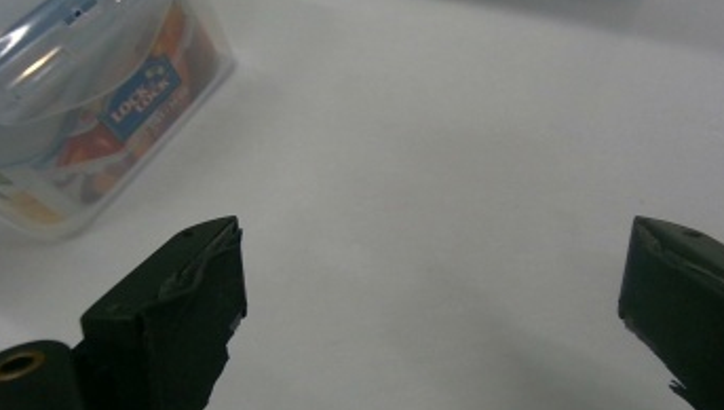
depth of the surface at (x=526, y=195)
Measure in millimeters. 173 mm
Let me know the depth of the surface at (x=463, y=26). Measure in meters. 0.228 m
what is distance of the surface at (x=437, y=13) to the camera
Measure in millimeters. 236 mm
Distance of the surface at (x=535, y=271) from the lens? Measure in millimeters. 156 mm
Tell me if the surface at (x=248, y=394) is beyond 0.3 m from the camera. No
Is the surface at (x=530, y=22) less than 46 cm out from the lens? Yes
